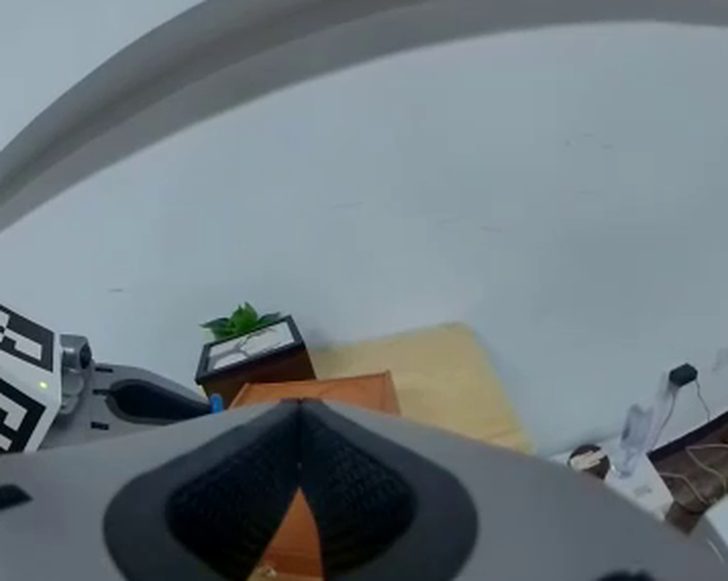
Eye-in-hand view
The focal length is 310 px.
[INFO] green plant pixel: 239,321
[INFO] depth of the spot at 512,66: 21in
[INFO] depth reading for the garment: not visible
